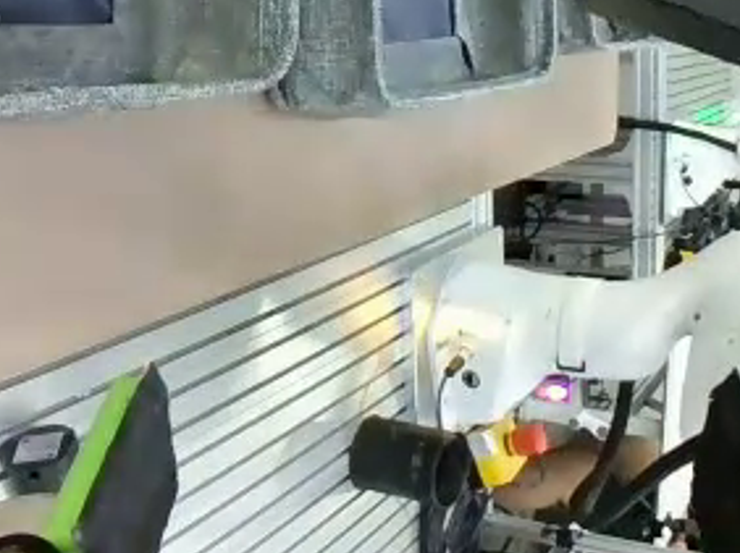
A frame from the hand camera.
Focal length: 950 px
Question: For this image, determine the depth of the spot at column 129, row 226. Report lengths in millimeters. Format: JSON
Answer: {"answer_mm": 471}

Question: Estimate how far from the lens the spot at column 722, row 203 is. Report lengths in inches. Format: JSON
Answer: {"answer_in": 86.1}

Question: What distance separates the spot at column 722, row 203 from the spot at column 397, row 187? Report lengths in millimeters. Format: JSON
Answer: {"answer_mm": 1705}

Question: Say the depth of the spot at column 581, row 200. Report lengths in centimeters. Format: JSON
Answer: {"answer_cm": 244.8}

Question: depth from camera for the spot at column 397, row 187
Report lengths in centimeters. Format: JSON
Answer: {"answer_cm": 70.2}

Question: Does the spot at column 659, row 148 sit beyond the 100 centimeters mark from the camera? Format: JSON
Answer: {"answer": true}

